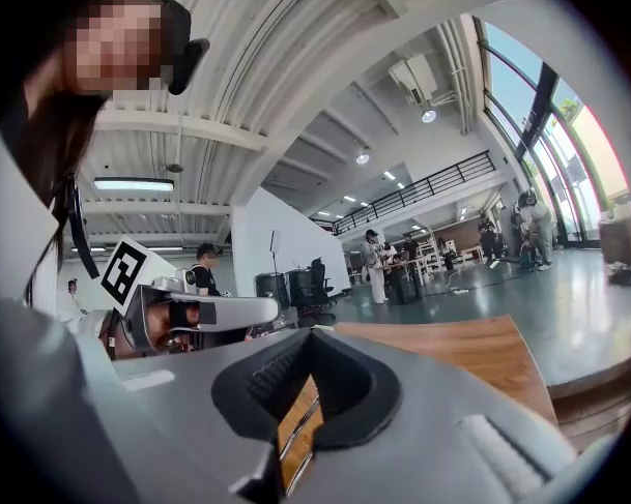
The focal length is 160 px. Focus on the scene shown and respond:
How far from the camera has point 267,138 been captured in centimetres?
164.2

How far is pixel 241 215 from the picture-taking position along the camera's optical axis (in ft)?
9.131

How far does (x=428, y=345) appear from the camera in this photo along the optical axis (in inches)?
19.32

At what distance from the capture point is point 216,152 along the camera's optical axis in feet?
5.511

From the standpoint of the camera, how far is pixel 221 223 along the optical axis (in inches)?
145.99

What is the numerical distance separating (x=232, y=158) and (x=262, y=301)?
2481 millimetres

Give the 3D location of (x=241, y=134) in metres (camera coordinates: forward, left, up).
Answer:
(1.475, 0.860, 1.382)

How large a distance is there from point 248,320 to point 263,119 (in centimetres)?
211.1

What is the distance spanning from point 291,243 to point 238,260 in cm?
165.0

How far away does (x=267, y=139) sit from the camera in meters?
1.637

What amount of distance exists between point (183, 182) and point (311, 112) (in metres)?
2.257

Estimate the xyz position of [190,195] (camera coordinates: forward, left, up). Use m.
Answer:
(2.346, 2.315, 1.054)

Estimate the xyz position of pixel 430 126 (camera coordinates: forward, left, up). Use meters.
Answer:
(4.191, -4.384, 4.794)

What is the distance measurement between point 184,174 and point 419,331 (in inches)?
125.79

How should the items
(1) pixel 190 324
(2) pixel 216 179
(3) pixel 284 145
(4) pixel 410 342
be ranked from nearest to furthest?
(1) pixel 190 324 → (4) pixel 410 342 → (3) pixel 284 145 → (2) pixel 216 179

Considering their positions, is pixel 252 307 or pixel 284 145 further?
pixel 284 145

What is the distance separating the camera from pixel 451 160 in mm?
4076

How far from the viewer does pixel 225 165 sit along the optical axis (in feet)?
6.417

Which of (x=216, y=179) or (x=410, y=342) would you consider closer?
(x=410, y=342)

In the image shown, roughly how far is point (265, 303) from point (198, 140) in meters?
2.349

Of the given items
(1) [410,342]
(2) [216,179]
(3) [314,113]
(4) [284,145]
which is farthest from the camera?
(2) [216,179]

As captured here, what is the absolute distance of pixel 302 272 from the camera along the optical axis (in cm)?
365.3

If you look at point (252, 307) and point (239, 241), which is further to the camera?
point (239, 241)
